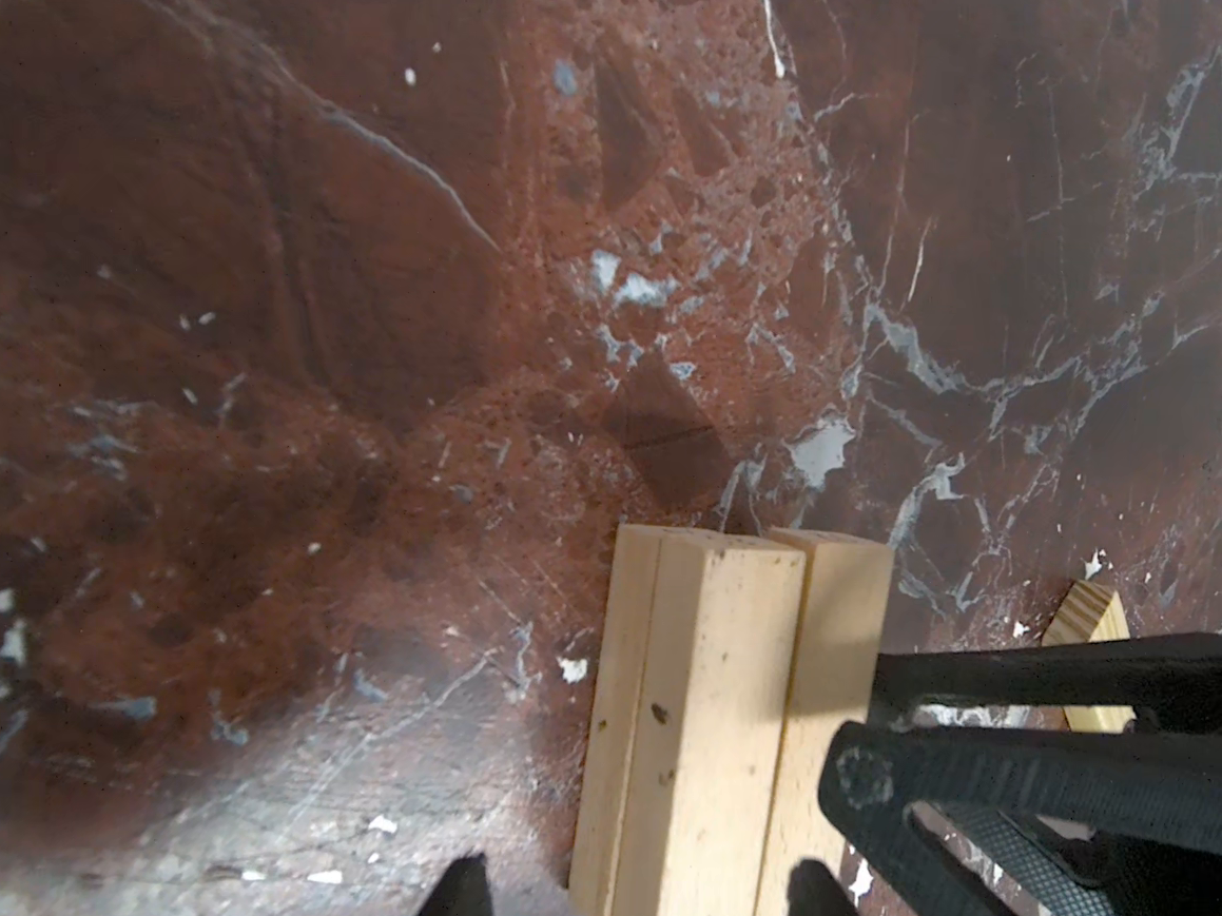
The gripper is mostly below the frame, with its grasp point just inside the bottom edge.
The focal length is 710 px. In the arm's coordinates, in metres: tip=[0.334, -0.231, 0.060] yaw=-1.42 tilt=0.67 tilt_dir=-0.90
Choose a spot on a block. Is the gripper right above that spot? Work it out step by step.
Block: at (726, 583)
Where the gripper would land: (489, 750)
Gap right in the image ≈ 0.032 m
Gap up in the image ≈ 0.033 m
Image right, in the arm's axes = (cos(yaw), sin(yaw)) = (cos(-1.42), sin(-1.42)) = (0.150, -0.989)
Image up, in the arm's axes = (-sin(yaw), cos(yaw)) = (0.989, 0.150)
Move = gap right × image right + gap up × image up = 0.032 × (0.150, -0.989) + 0.033 × (0.989, 0.150) = (0.037, -0.027) m
Goal = tip + move = (0.334, -0.231) + (0.037, -0.027) = (0.371, -0.258) m
Distance to move = √(0.037² + (-0.027)²) = 0.046 m
Lined up (within 0.02 m)? 0.046 ≥ 0.02, so no
